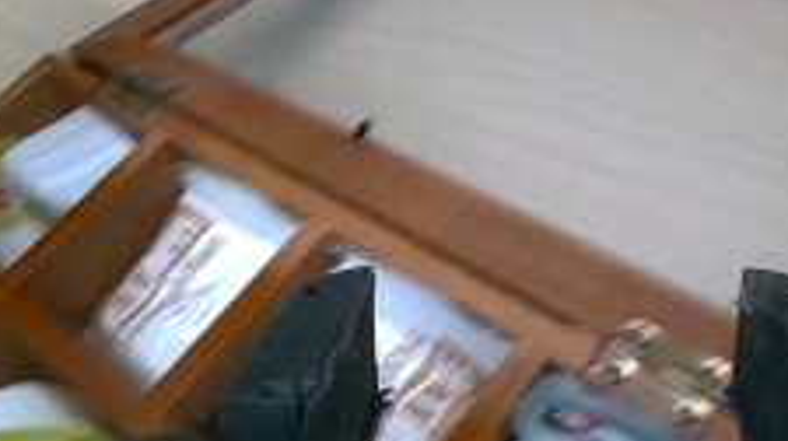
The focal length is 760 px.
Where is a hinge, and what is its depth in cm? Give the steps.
Position in the image: (663, 372)
Edges: (606, 343), (723, 405)
Span in pixels = sqrt((723 - 606)^2 + (405 - 343)^2) = 132 px
Real span ≈ 2.5 cm
Depth = focal length * real span / span in pixels = 760 * 2.5 / 132 = 14.4 cm
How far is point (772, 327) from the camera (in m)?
0.089
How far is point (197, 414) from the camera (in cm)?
16.9
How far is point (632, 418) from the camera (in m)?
0.146
